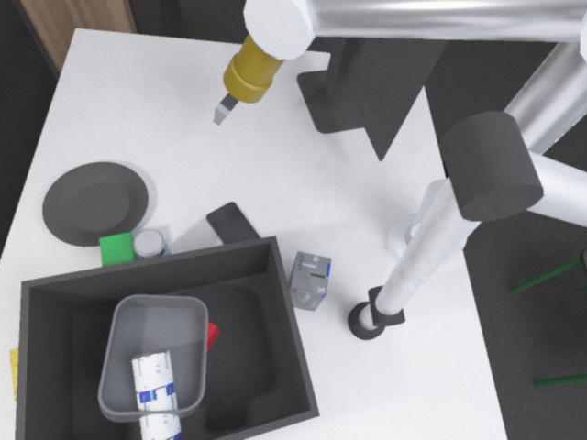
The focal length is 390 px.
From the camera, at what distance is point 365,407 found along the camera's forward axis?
745 mm

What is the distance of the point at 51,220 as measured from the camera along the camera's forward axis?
2.702 ft

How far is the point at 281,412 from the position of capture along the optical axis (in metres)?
0.723

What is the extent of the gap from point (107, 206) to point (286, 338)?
489 millimetres

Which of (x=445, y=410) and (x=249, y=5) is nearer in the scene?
(x=249, y=5)

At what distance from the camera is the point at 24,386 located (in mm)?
555

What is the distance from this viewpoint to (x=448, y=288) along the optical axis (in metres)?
0.875

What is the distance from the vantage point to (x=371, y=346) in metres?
0.798

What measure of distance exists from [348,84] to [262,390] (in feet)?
2.397

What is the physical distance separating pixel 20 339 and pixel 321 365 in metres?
0.501

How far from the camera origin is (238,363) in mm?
754

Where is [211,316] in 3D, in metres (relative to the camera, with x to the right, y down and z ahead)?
(-0.164, 0.194, 0.787)

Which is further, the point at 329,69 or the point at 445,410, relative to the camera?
the point at 329,69

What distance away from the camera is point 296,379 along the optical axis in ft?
2.197

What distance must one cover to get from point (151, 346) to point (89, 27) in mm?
1627

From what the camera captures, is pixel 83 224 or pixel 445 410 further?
pixel 83 224

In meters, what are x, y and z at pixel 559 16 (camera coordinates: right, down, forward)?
(0.272, -0.208, 0.383)
